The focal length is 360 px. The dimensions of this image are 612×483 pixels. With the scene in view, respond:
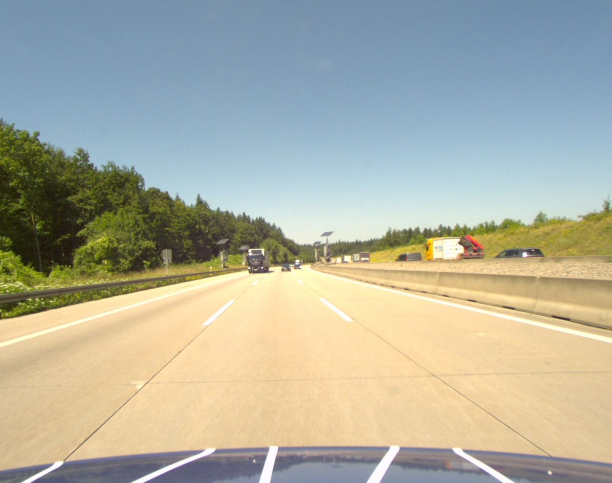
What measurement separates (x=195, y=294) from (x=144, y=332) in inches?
431

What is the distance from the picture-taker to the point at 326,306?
13.0m

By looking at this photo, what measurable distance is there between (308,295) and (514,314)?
9.14 metres

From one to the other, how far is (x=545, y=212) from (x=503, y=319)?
58.9m

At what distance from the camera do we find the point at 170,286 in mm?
27297

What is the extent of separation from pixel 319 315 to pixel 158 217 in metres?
68.7

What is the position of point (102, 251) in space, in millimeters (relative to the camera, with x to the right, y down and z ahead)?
(-20171, 1008, 33375)

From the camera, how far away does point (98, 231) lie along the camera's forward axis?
4106 cm

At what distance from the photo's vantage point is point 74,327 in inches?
370

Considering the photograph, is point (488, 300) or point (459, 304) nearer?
point (488, 300)

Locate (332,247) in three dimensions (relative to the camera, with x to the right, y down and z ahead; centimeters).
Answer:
(463, 135, 7165)

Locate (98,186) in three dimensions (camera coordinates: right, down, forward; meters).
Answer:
(-31.35, -8.19, 51.61)

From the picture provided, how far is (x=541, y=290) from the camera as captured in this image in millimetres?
9957

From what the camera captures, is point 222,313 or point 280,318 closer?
point 280,318

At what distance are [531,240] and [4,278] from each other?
5874 centimetres

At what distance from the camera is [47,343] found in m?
7.39

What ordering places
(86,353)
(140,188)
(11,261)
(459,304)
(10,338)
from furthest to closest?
(140,188) > (11,261) > (459,304) > (10,338) > (86,353)

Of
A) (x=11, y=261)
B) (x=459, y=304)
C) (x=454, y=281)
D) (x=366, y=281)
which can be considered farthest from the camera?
(x=366, y=281)

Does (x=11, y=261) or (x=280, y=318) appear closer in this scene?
(x=280, y=318)

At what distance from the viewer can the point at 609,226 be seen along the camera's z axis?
1653 inches

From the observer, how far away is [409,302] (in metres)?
14.3

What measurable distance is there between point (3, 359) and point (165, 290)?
1680 centimetres

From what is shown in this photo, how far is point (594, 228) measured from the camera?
144 feet
